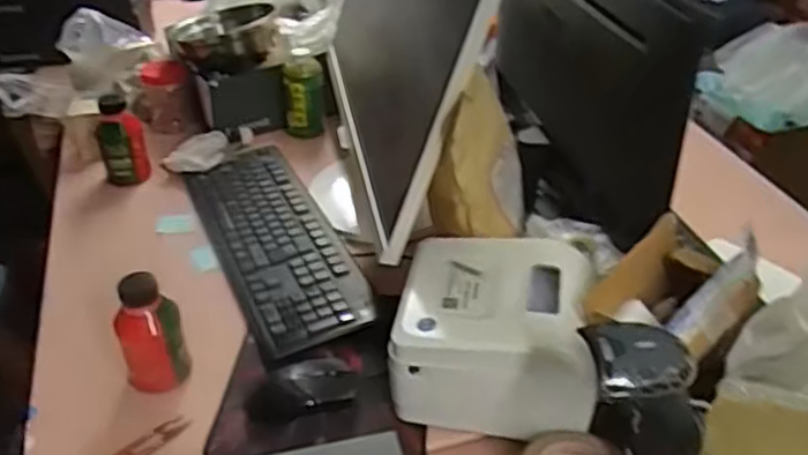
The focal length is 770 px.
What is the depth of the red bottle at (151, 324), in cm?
80.1
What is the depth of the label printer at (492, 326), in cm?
78.4
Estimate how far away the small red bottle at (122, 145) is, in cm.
113.9
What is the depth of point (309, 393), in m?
0.790
